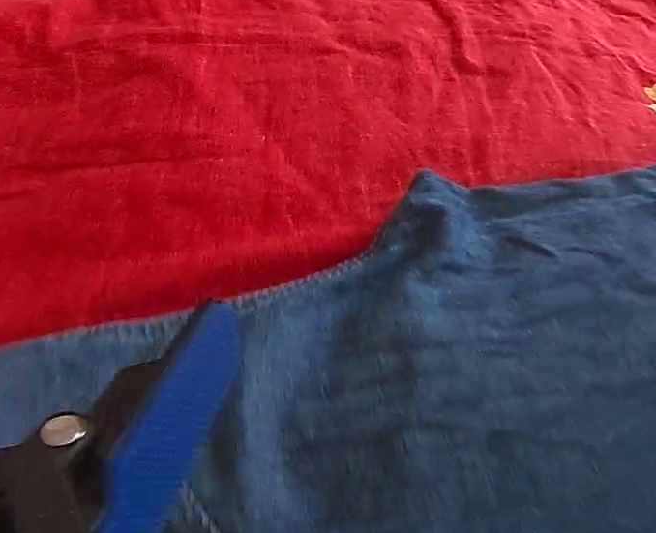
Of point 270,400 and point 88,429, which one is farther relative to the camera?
point 270,400

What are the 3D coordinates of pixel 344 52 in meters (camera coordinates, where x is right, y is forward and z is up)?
(0.007, 0.278, 0.104)

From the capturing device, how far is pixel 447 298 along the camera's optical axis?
185 millimetres

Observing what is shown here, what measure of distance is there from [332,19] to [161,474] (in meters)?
0.266

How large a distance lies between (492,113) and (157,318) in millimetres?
175

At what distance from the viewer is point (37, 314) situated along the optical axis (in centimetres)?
19.2

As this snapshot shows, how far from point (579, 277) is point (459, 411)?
6.6cm

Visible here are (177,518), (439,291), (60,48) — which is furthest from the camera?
(60,48)

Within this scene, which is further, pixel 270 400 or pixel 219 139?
pixel 219 139

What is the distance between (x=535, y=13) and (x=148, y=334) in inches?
11.06

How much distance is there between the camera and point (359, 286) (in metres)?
0.187

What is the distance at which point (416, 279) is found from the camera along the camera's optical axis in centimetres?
18.7

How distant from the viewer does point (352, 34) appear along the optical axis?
0.288 metres

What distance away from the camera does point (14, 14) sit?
268 mm

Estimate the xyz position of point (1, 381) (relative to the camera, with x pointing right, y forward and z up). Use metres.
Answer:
(-0.097, 0.155, -0.038)

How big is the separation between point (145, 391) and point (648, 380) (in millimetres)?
150

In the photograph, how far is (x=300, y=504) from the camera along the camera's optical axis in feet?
0.494

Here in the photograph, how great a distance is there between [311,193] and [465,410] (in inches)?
4.16

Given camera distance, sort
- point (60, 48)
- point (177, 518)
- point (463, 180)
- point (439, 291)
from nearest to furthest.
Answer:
point (177, 518) → point (439, 291) → point (463, 180) → point (60, 48)

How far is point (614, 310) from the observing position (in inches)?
7.09

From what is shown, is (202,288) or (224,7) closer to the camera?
(202,288)

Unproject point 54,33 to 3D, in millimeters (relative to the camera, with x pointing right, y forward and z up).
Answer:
(-147, 268, 110)

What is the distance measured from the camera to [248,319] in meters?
0.181
